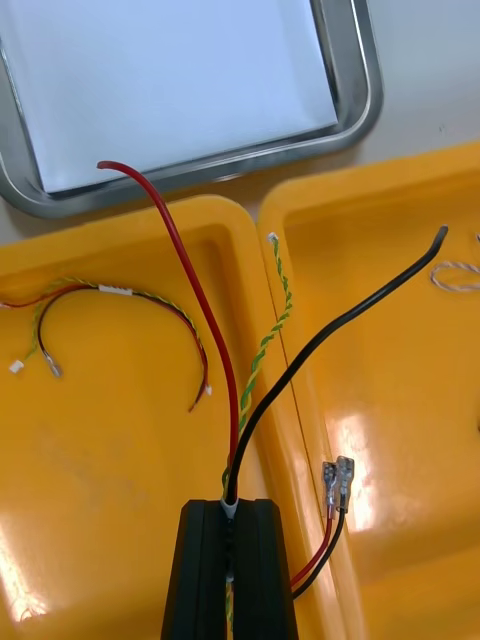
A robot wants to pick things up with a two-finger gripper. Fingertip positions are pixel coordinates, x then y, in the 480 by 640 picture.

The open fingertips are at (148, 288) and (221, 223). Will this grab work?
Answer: Yes

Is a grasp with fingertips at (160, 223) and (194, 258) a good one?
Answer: No

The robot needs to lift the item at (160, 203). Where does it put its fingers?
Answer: [[162, 270], [206, 245]]

